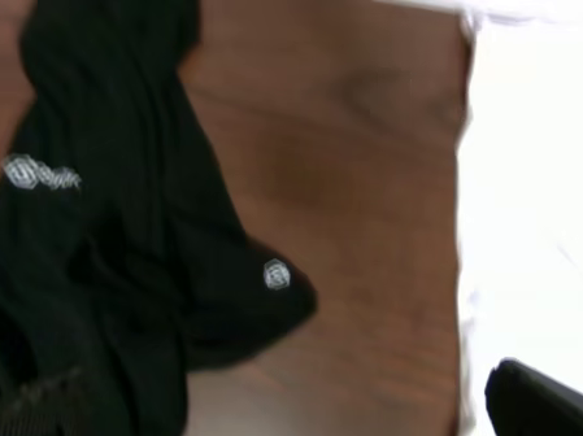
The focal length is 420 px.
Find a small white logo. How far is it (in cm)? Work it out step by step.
Pixel: (29, 173)
Edges: (4, 171), (74, 171)
Size in pixels = 74 - 4 = 70 px
Real size ≈ 5.7 cm
Depth = focal length · real size / size in pixels = 420 · 5.7 / 70 = 34.2 cm
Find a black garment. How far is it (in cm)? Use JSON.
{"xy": [124, 287], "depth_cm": 29.4}
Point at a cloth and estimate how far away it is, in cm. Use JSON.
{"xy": [579, 149], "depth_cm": 36.1}
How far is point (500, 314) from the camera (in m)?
0.335
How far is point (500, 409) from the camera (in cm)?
9.0
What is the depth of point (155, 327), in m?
0.306
